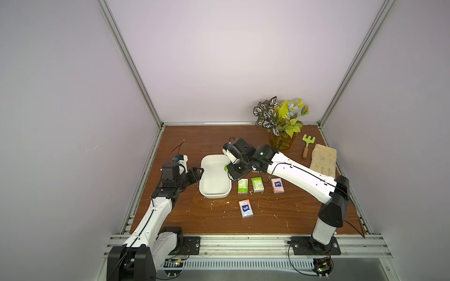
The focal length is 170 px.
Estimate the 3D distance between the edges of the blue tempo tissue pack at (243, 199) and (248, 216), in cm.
8.1
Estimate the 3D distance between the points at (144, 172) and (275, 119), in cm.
84.8
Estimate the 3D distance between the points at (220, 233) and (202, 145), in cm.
53.6
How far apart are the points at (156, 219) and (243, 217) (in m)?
0.45
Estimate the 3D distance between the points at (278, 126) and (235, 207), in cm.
46.6
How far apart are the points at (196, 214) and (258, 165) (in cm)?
50.6
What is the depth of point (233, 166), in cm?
67.4
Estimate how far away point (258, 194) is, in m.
0.90
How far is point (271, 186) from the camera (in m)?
0.93
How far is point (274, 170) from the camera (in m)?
0.51
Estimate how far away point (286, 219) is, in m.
0.82
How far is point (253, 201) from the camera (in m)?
0.88
